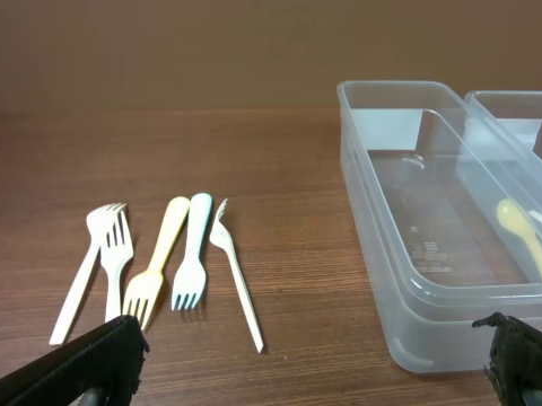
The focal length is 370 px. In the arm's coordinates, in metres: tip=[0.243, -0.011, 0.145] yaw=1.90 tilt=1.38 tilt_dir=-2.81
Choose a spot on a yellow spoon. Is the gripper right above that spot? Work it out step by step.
Yellow spoon: at (513, 219)
Where the gripper would land: below the image
Offset right in the image ≈ 0.179 m
Offset up in the image ≈ 0.202 m
Image right, in the arm's axes = (cos(yaw), sin(yaw)) = (cos(1.90), sin(1.90)) = (-0.323, 0.946)
Image up, in the arm's axes = (-sin(yaw), cos(yaw)) = (-0.946, -0.323)
Move = offset right × image right + offset up × image up = 0.179 × (-0.323, 0.946) + 0.202 × (-0.946, -0.323) = (-0.249, 0.104) m
Target = tip + move = (0.243, -0.011) + (-0.249, 0.104) = (-0.006, 0.093) m
Distance to move = √((-0.249)² + 0.104²) = 0.270 m
Lined up (within 0.02 m)? 0.270 ≥ 0.02, so no
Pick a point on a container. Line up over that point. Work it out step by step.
Container: at (447, 190)
Where the gripper would land: below the image
Offset right in the image ≈ 0.153 m
Offset up in the image ≈ 0.297 m
Image right, in the arm's axes = (cos(yaw), sin(yaw)) = (cos(1.90), sin(1.90)) = (-0.323, 0.946)
Image up, in the arm's axes = (-sin(yaw), cos(yaw)) = (-0.946, -0.323)
Move = offset right × image right + offset up × image up = 0.153 × (-0.323, 0.946) + 0.297 × (-0.946, -0.323) = (-0.330, 0.049) m
Target = tip + move = (0.243, -0.011) + (-0.330, 0.049) = (-0.087, 0.038) m
Distance to move = √((-0.330)² + 0.049²) = 0.334 m
Already lined up (within 0.02 m)? 0.334 ≥ 0.02, so no
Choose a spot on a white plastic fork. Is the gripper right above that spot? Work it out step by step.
White plastic fork: at (221, 240)
Where the gripper would land: below the image
Offset right in the image ≈ -0.086 m
Offset up in the image ≈ 0.195 m
Image right, in the arm's axes = (cos(yaw), sin(yaw)) = (cos(1.90), sin(1.90)) = (-0.323, 0.946)
Image up, in the arm's axes = (-sin(yaw), cos(yaw)) = (-0.946, -0.323)
Move = offset right × image right + offset up × image up = -0.086 × (-0.323, 0.946) + 0.195 × (-0.946, -0.323) = (-0.157, -0.144) m
Target = tip + move = (0.243, -0.011) + (-0.157, -0.144) = (0.086, -0.155) m
Distance to move = √((-0.157)² + (-0.144)²) = 0.213 m
Lined up (within 0.02 m)? 0.213 ≥ 0.02, so no
